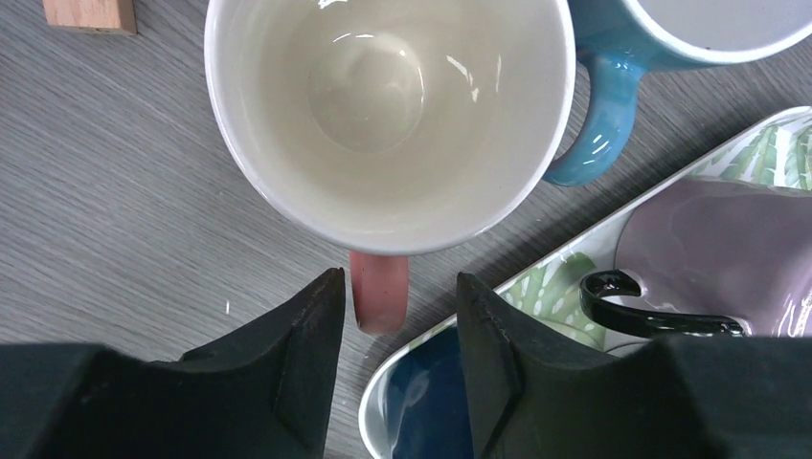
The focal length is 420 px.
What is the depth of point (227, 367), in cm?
6.1
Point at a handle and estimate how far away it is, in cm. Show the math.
Position in the image: (616, 76)
Edge pixels: (578, 185), (616, 58)
Size in the image = sqrt((616 - 578)^2 + (185 - 58)^2) = 133 px
True size ≈ 3.6 cm
Depth = focal length * true size / size in the image = 420 * 3.6 / 133 = 11.4 cm
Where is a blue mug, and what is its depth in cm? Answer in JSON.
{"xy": [638, 35], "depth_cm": 10.0}
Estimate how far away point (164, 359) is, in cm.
20.2
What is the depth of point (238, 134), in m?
0.086
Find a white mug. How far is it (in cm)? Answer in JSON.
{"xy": [390, 102], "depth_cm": 18.2}
